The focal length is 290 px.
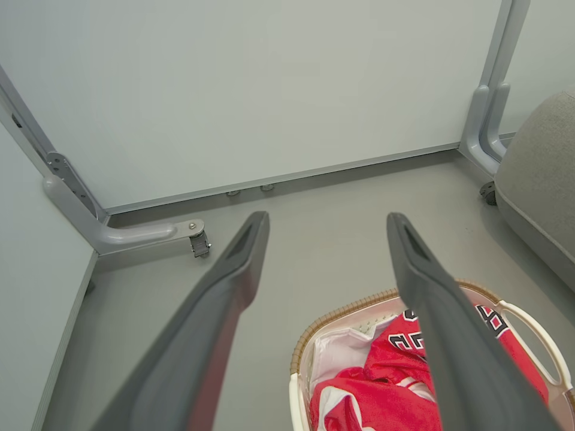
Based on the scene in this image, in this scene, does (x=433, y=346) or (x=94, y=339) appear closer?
(x=433, y=346)

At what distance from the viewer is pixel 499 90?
667mm

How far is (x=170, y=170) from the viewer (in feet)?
2.21

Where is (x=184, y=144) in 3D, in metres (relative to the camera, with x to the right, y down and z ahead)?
(-0.216, -0.151, 0.640)

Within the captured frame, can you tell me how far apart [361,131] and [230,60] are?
13.09 inches

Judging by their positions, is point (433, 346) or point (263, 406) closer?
point (433, 346)

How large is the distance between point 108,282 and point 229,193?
341mm

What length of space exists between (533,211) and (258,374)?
1.836 feet

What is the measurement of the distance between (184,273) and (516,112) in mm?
952

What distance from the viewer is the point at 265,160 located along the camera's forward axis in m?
0.70

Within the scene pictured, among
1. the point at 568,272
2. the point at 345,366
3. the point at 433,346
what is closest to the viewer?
the point at 433,346

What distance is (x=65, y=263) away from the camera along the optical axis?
0.53 metres

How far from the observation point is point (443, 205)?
2.297ft

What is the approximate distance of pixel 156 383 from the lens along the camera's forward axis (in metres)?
0.06

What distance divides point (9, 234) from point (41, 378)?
203 mm

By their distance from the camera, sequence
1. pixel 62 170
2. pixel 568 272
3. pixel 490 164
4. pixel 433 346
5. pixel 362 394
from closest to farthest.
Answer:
pixel 433 346 → pixel 362 394 → pixel 568 272 → pixel 62 170 → pixel 490 164

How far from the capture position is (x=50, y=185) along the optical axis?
505 mm

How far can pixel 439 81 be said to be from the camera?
0.64 meters

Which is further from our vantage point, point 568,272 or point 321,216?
point 321,216

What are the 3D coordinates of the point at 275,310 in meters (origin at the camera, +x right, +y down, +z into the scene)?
(-0.022, 0.180, 0.563)

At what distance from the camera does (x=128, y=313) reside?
0.60 meters

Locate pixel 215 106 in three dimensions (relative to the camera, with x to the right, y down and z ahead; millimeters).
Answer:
(-143, -220, 597)

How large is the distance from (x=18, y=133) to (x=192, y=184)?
0.31 meters
